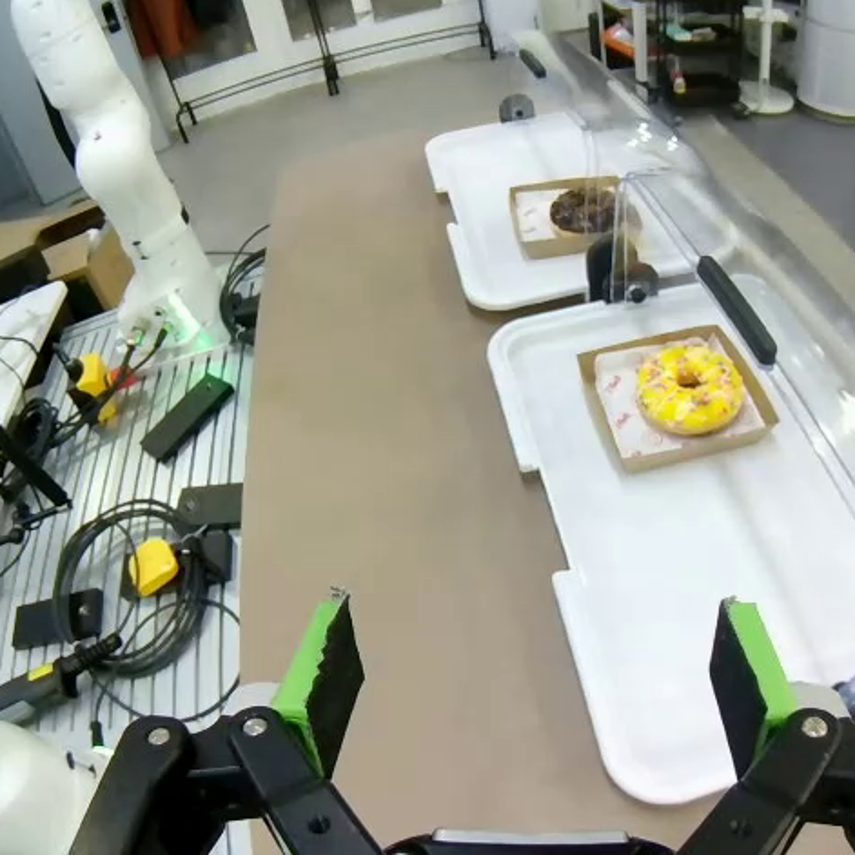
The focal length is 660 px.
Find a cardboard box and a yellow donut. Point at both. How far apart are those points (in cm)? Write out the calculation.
Cardboard box: at (719, 442), depth ~ 52.9 cm
Yellow donut: at (692, 393), depth ~ 54.8 cm
Offset in the image plane ~ 4.5 cm
Depth offset = 54.8 - 52.9 = 1.9 cm
Distance = sqrt(offset in the image plane**2 + depth offset**2) = sqrt(4.5**2 + 1.9**2) = 4.9 cm
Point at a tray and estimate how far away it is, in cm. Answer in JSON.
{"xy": [765, 523], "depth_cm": 49.4}
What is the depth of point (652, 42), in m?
2.810
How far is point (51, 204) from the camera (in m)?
3.300
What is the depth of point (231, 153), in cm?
310.0
